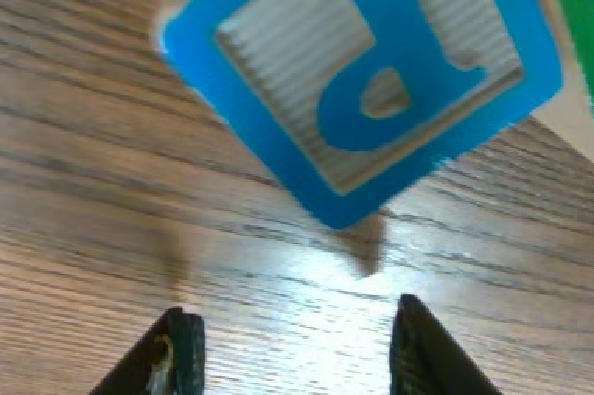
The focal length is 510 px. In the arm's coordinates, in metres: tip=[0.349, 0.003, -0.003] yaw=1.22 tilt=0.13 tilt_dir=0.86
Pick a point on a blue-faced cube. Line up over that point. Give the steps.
Blue-faced cube: pixel (352, 28)
Where the gripper would land: (268, 299)
Gap right in the picture ≈ 0.004 m
Gap up in the picture ≈ 0.063 m
Picture right, in the arm's axes = (cos(yaw), sin(yaw)) = (cos(1.22), sin(1.22)) = (0.344, 0.939)
Picture up, in the arm's axes = (-sin(yaw), cos(yaw)) = (-0.939, 0.344)
Move = gap right × picture right + gap up × picture up = 0.004 × (0.344, 0.939) + 0.063 × (-0.939, 0.344) = (-0.058, 0.025) m
New position = tip + move = (0.349, 0.003) + (-0.058, 0.025) = (0.291, 0.028) m
Length of the move = √((-0.058)² + 0.025²) = 0.063 m
Lined up already (within 0.02 m)? 0.063 ≥ 0.02, so no
